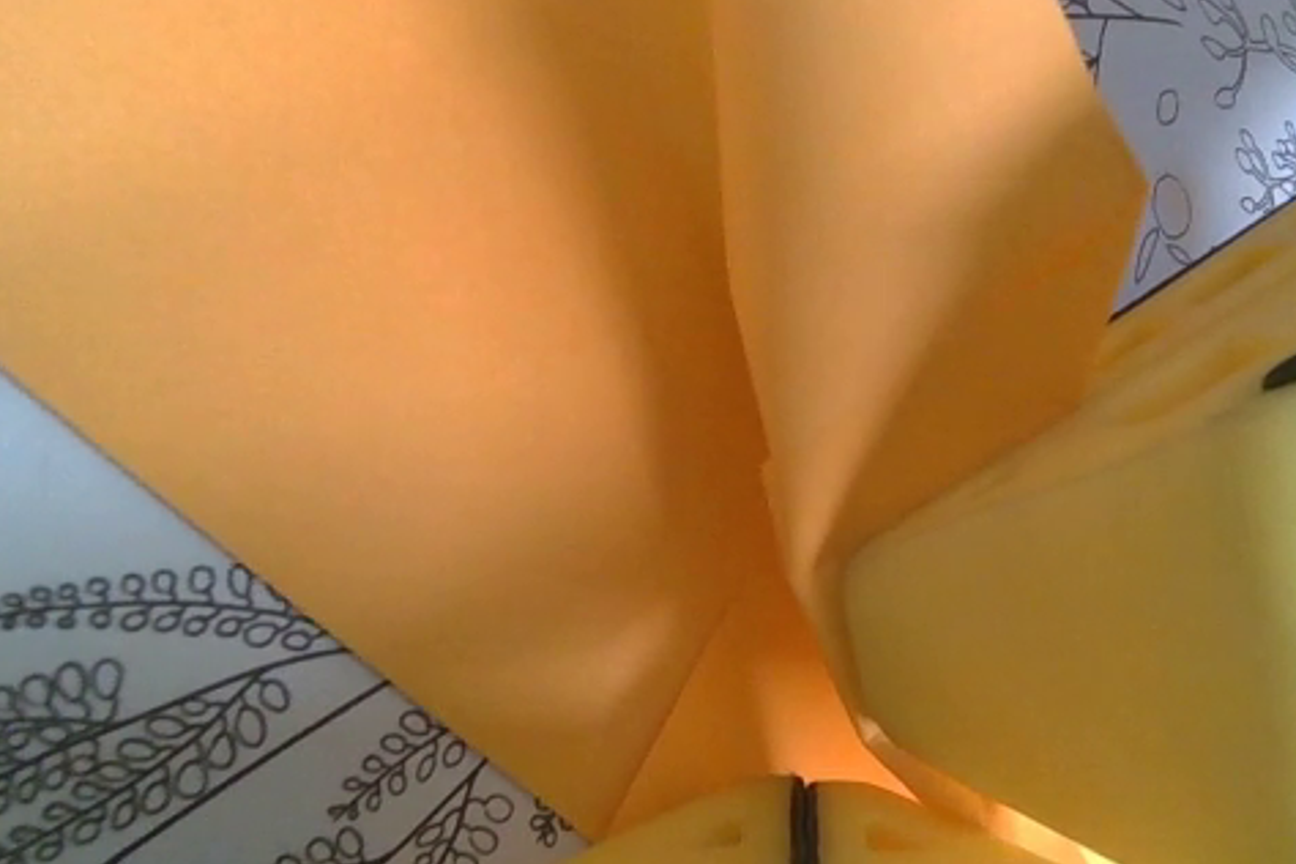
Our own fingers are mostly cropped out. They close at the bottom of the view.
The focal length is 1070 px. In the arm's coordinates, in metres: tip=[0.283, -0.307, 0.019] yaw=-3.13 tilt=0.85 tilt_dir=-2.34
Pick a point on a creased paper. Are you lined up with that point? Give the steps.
Creased paper: pixel (441, 190)
Spot straight below the gripper: (803, 834)
Error right in the image ≈ -0.032 m
Error up in the image ≈ 0.052 m
Image right, in the arm's axes = (cos(yaw), sin(yaw)) = (cos(-3.13), sin(-3.13)) = (-1.000, -0.012)
Image up, in the arm's axes = (-sin(yaw), cos(yaw)) = (0.012, -1.000)
Move = error right · image right + error up · image up = -0.032 · (-1.000, -0.012) + 0.052 · (0.012, -1.000) = (0.033, -0.052) m
New position = tip + move = (0.283, -0.307) + (0.033, -0.052) = (0.316, -0.359) m
Length of the move = √(0.033² + (-0.052)²) = 0.062 m
Lined up (within 0.02 m)? 0.062 ≥ 0.02, so no
